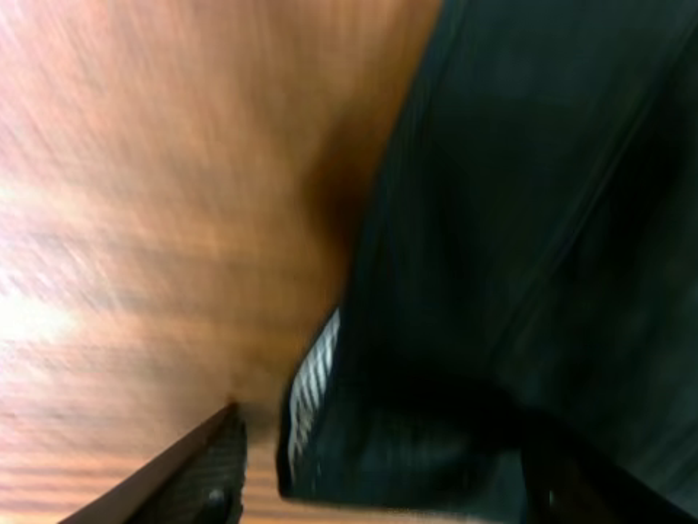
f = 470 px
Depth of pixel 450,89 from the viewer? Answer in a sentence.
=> Looking through the camera, pixel 450,89 is about 7.9 cm away.
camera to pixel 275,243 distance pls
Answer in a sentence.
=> Pixel 275,243 has a depth from the camera of 8.5 cm.
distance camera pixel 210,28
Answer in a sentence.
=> The range from the camera to pixel 210,28 is 7.0 cm.
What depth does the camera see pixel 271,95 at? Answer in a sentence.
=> In camera coordinates, pixel 271,95 has a depth of 7.5 cm.
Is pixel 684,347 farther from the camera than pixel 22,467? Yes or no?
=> Yes
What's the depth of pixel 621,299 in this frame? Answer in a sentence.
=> Measured from the camera, pixel 621,299 is 10.6 cm away.
